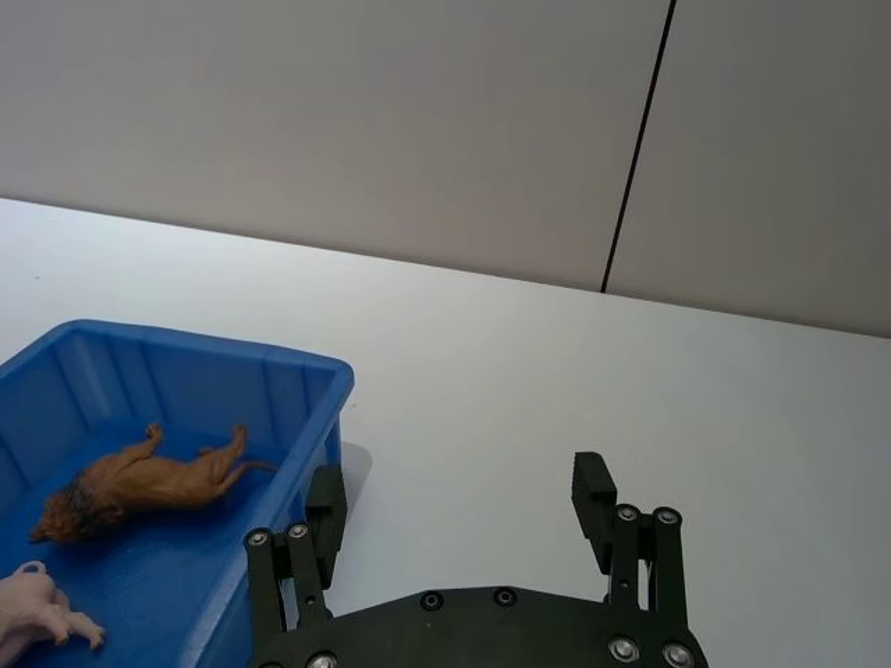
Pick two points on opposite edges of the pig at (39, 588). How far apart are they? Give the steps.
Physical size ~ 3.5 cm
Edges: (34, 560), (50, 640)
Size in pixels = sqrt((50 - 34)**2 + (640 - 560)**2) = 82 px
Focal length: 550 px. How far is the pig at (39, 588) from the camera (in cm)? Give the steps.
Depth = focal length * physical size / size in pixels = 550 * 3.5 / 82 = 23.5 cm
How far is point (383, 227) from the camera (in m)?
0.540
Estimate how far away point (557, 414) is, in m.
0.379
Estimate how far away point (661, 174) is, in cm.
45.3
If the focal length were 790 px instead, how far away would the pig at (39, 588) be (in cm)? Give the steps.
Depth = focal length * physical size / size in pixels = 790 * 3.5 / 82 = 33.7 cm
